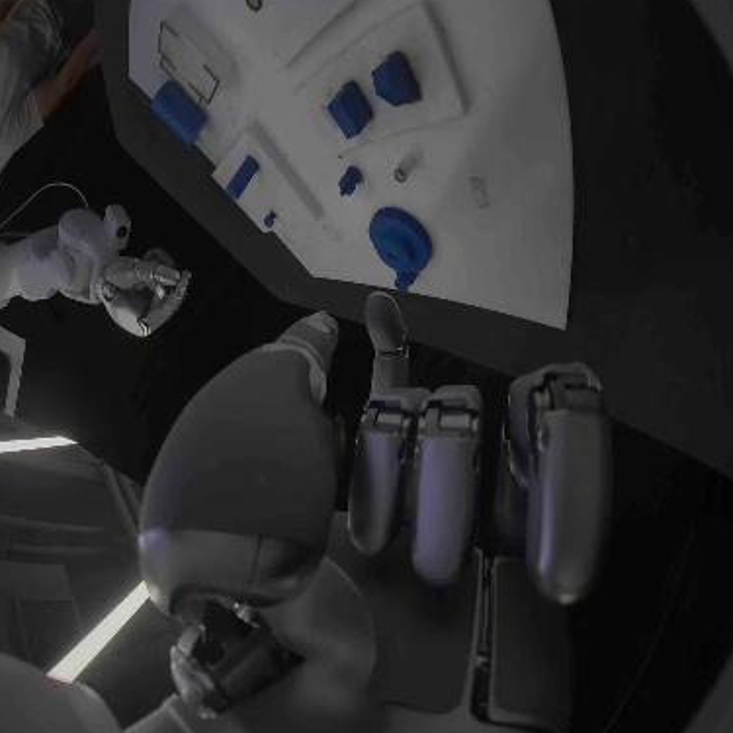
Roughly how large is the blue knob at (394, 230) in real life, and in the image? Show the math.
True span ≈ 5.7 cm
Edges: (381, 209), (419, 270)
Span in the image = √((419 − 381)² + (270 − 209)²) = 72 px
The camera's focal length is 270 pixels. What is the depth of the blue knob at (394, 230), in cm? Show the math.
Distance = focal length × true span ÷ span in the image = 270 × 5.7 ÷ 72 = 21.4 cm
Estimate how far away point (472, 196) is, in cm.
14.9
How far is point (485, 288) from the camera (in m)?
0.21
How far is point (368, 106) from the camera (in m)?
0.13
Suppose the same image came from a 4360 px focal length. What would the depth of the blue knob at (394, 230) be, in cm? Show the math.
Distance = focal length × true span ÷ span in the image = 4360 × 5.7 ÷ 72 = 345.2 cm
